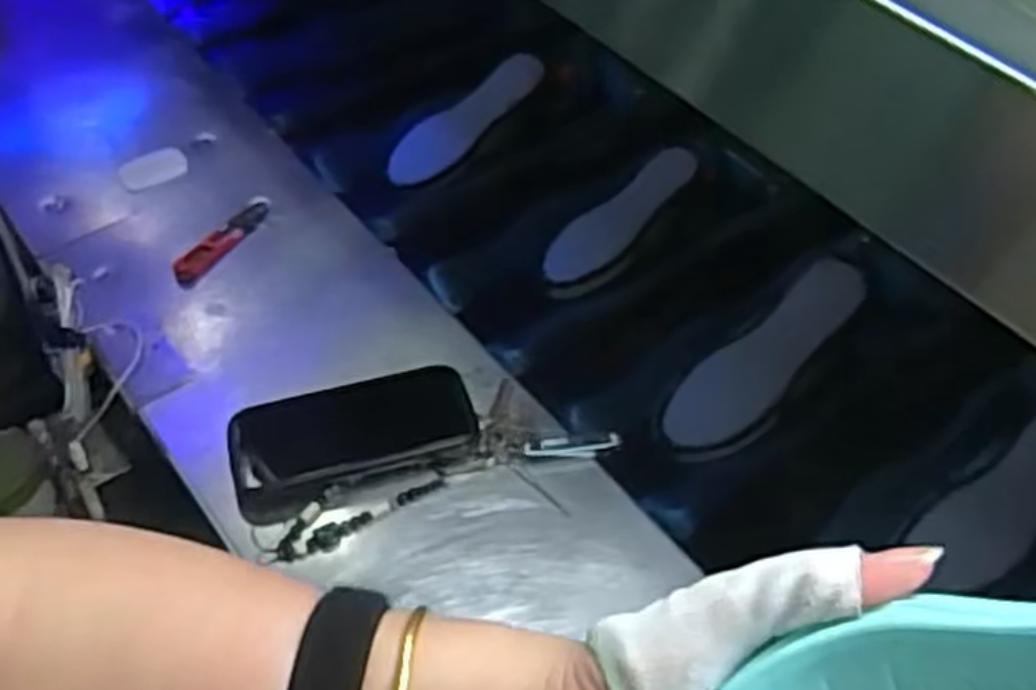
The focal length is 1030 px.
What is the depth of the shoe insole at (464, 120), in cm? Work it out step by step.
Edge pixels: (387, 178), (543, 67)
Real size across the line of sight ≈ 18.5 cm
Size in pixels = √((543 − 387)² + (178 − 67)²) = 191 px
Depth = focal length × real size / size in pixels = 1030 × 18.5 / 191 = 99.8 cm
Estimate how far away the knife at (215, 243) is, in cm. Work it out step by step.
Edge pixels: (175, 281), (268, 201)
Real size across the line of sight ≈ 10.2 cm
Size in pixels = √((268 − 175)² + (281 − 201)²) = 123 px
Depth = focal length × real size / size in pixels = 1030 × 10.2 / 123 = 85.4 cm
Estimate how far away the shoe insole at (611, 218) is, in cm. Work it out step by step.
Edge pixels: (544, 280), (698, 159)
Real size across the line of sight ≈ 17.5 cm
Size in pixels = √((698 − 544)² + (280 − 159)²) = 196 px
Depth = focal length × real size / size in pixels = 1030 × 17.5 / 196 = 92.0 cm
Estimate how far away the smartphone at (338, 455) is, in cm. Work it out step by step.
Edge pixels: (231, 472), (477, 415)
Real size across the line of sight ≈ 17.6 cm
Size in pixels = √((477 − 231)² + (472 − 415)²) = 253 px
Depth = focal length × real size / size in pixels = 1030 × 17.6 / 253 = 71.7 cm
